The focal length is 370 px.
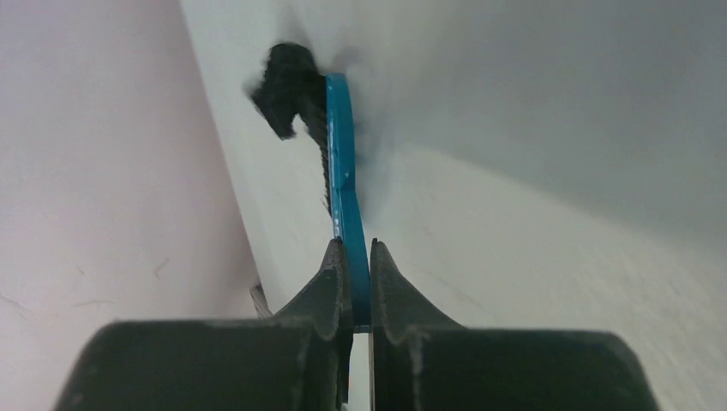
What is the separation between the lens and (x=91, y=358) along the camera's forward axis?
3.2 cm

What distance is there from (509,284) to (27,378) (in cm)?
65.4

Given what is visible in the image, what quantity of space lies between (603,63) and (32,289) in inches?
24.39

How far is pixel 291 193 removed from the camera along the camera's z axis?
31.1 cm

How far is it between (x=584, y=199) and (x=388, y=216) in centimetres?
10.7

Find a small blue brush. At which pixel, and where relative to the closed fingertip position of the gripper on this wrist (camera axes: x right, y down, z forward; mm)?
(340, 170), offset (-10, -32, 14)

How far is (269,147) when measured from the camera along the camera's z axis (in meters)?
0.311

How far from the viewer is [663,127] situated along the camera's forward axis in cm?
9.1

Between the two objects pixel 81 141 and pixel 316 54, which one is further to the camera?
pixel 81 141

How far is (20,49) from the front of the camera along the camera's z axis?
369mm

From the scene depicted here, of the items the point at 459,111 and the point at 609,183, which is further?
the point at 459,111

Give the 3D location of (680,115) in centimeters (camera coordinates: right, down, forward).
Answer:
(7.5, -2.2, 8.7)

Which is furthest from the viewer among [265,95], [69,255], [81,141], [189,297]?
[189,297]

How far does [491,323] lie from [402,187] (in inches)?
3.03

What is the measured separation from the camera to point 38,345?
0.489m

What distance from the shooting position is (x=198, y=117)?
0.501 m

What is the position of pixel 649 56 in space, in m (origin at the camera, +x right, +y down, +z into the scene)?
(0.068, -0.036, 0.088)

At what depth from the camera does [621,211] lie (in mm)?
107
